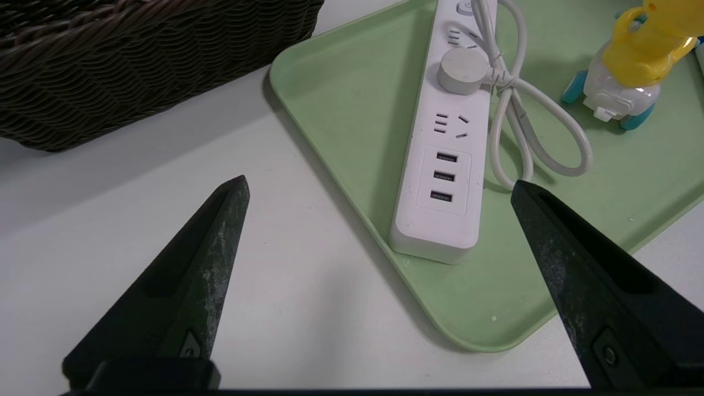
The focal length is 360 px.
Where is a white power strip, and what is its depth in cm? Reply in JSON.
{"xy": [441, 188], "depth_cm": 20.9}
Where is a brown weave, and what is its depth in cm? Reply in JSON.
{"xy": [106, 59], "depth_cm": 19.9}
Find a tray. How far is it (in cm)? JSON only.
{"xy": [345, 76], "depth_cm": 29.0}
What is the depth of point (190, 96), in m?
0.280
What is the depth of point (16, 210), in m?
0.238
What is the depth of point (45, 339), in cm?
20.2
